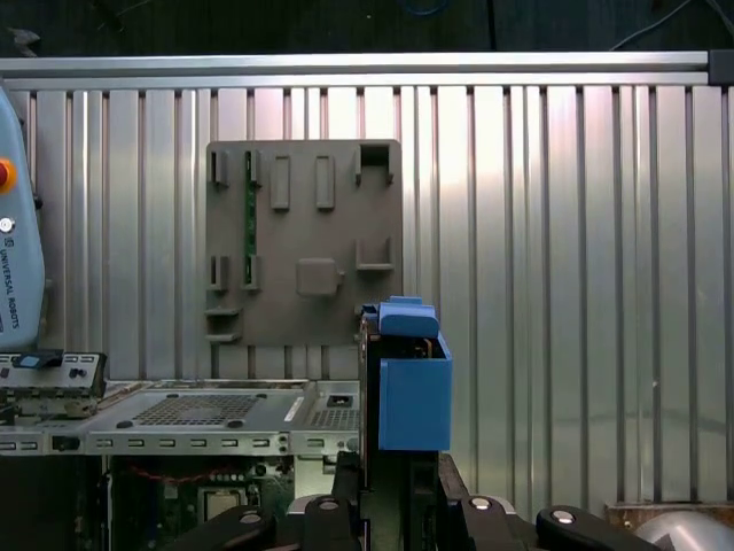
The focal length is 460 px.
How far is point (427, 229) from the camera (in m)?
0.487
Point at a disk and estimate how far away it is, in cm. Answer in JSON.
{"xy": [413, 396], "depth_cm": 12.2}
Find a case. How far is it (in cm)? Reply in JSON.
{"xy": [207, 419], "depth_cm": 34.0}
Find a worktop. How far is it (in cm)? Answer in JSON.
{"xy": [562, 230], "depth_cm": 48.8}
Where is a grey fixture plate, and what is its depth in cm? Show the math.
Location: (305, 241)
Endpoints: (303, 140), (303, 344)
Span in the image = 344 - 140 = 204 px
Physical span: about 21.5 cm
Distance from the camera = focal length * physical span / span in the image = 460 * 21.5 / 204 = 48.5 cm
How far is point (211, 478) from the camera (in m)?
0.462
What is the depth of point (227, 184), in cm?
47.4
